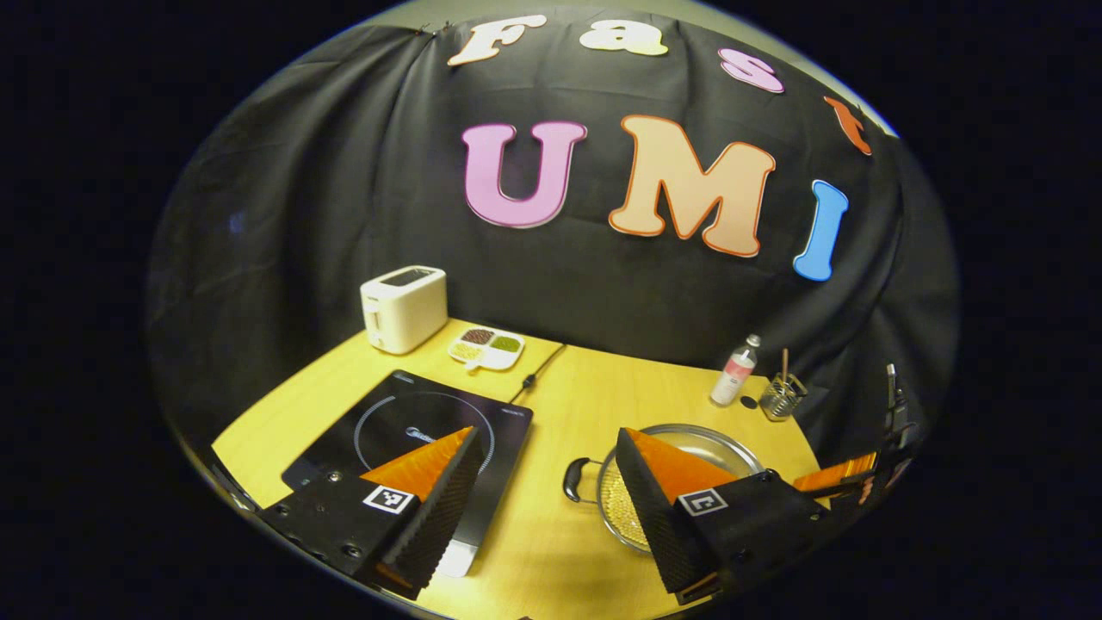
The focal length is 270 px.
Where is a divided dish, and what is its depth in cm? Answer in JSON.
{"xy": [486, 347], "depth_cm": 61.9}
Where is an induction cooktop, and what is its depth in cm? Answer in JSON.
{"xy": [413, 425], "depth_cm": 31.9}
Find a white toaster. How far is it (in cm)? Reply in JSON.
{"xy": [403, 306], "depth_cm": 51.8}
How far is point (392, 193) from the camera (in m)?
0.615
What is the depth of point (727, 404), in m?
0.501
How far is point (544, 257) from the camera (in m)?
0.615
